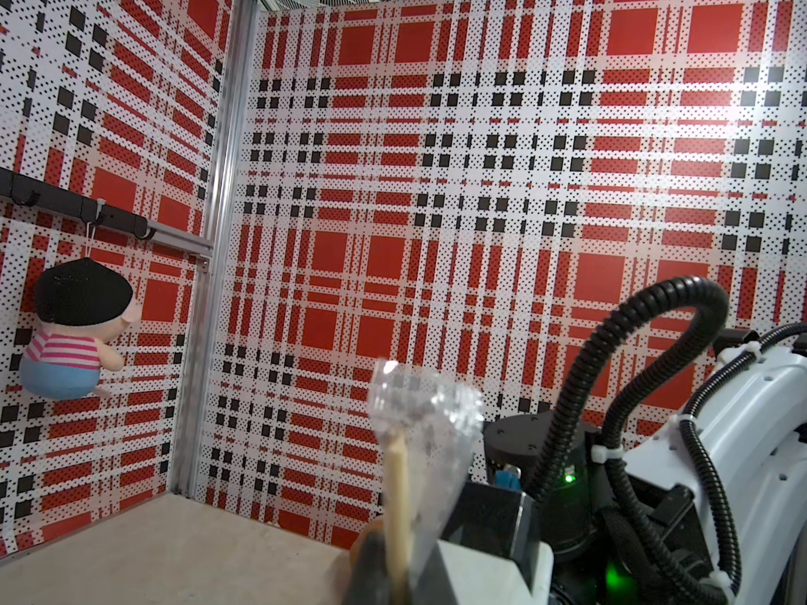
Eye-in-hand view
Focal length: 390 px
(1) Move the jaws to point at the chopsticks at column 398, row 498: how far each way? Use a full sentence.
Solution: The sideways and vertical offset from the gripper's axis to the chopsticks at column 398, row 498 is 0mm right and 32mm up.
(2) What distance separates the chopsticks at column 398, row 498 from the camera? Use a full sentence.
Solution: The distance from the camera to the chopsticks at column 398, row 498 is 69mm.
